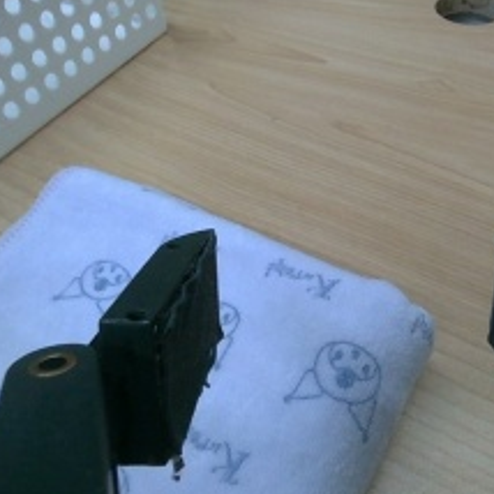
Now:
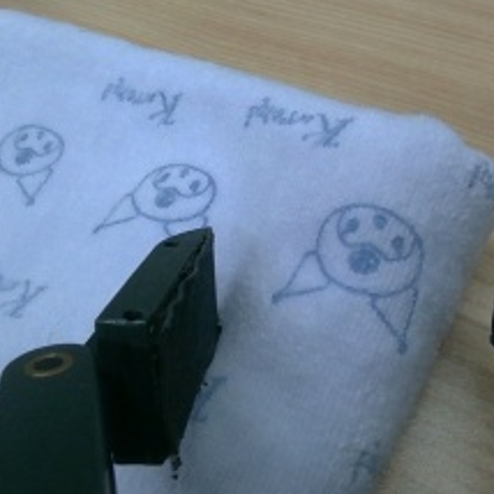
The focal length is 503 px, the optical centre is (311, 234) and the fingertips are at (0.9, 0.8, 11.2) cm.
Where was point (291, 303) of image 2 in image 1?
[297, 404]
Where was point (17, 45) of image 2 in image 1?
[97, 198]
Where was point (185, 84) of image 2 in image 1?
[223, 241]
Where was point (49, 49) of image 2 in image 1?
[121, 203]
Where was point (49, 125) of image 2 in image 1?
[119, 262]
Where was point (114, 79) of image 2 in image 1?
[169, 231]
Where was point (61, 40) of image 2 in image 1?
[129, 196]
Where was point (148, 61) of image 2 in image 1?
[195, 220]
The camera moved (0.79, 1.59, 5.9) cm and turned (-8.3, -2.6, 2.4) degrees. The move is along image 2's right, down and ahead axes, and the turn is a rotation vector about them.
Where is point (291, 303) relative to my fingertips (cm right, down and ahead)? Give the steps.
In image 1: (297, 404)
Lens distortion: small
With the camera's turn undone = (297, 404) rotated by (8.3, 2.6, -2.4) degrees = (325, 326)
Parallax in x = 325 − 291 = 34 px
Pixels from centre = 325 − 311 = 14 px
Depth = (focal length × move right − pixels from centre × move ahead) / parallax = (503 × 0.79 − 14 × 5.9) / 34 = (397.37 − 82.6) / 34 = 314.77 / 34 = 9.3 cm
Right of the camera = (x − centre x) × depth / focal length = (291 − 311) × 9.3 / 503 = -0.4 cm
Down from the camera = (y − centre y) × depth / focal length = (303 − 234) × 9.3 / 503 = 1.3 cm
Offset = (right, down, depth) − fingertips = (-0.4, 1.3, 9.3) − (0.9, 0.8, 11.2) = (-1.3, 0.5, -1.9) cm
Between the fingers? yes
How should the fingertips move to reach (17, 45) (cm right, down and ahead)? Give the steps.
In image 1: (97, 198)
Lens distortion: small
With the camera's turn undone = (97, 198) rotated by (8.3, 2.6, -2.4) degrees = (117, 133)
Parallax in x = 117 − 17 = 100 px
Pixels from centre = 117 − 311 = -194 px
Depth = (focal length × move right − pixels from centre × move ahead) / parallax = (503 × 0.79 − (-194) × 5.9) / 100 = (397.37 − (-1144.6)) / 100 = 1541.97 / 100 = 15.4 cm
Right of the camera ≈ -9.1 cm
Down from the camera ≈ -5.9 cm
Offset = (right, down, depth) − fingertips = (-9.1, -5.9, 15.4) − (0.9, 0.8, 11.2) = (-10.0, -6.7, 4.2) cm
Between the fingers? no
